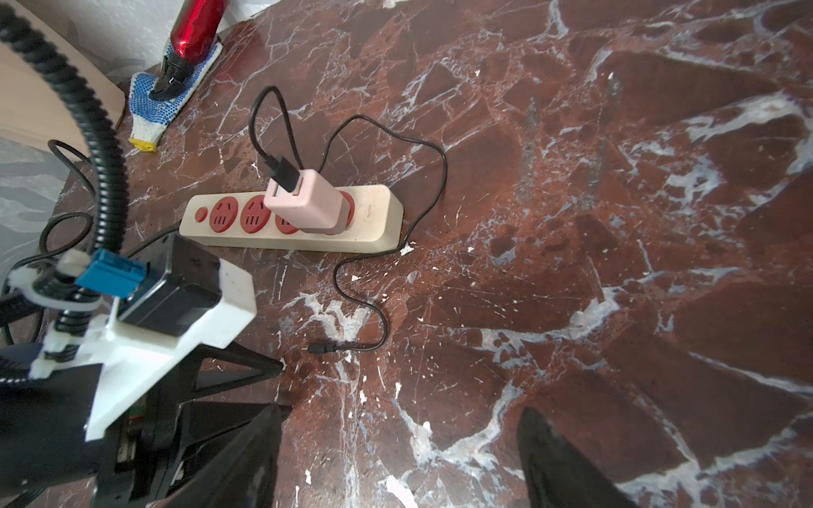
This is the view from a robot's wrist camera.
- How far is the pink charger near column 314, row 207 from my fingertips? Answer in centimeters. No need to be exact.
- 13 cm
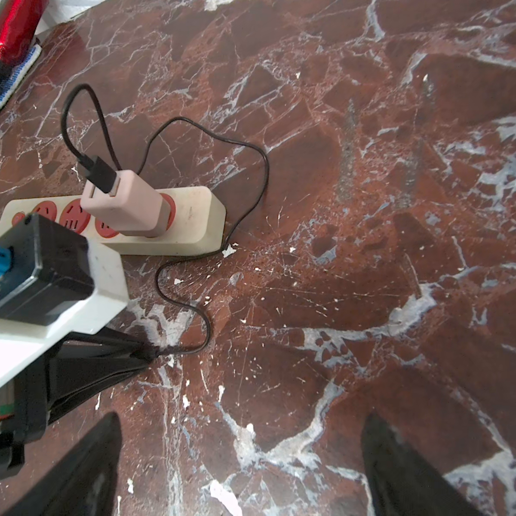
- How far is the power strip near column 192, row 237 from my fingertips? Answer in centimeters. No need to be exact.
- 15 cm
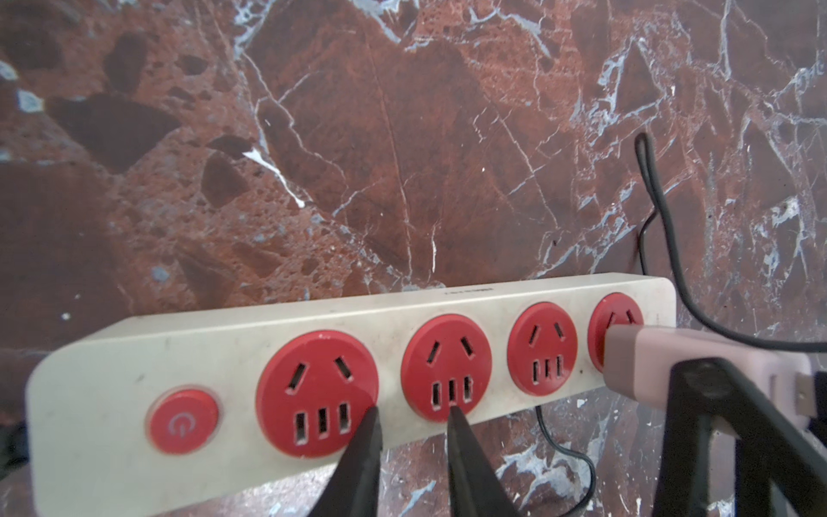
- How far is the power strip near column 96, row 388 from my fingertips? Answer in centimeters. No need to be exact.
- 8 cm
